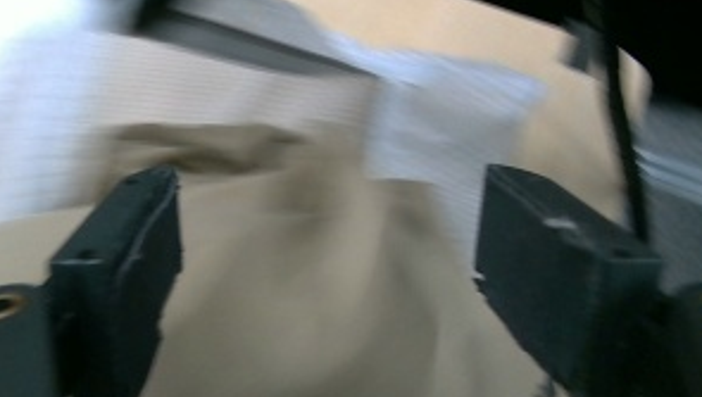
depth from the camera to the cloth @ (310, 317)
232mm
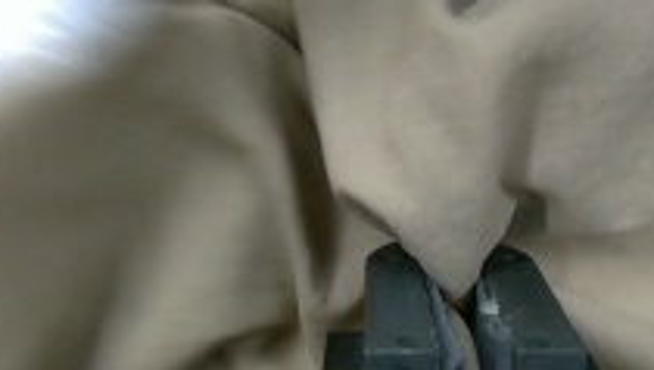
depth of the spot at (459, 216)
96mm
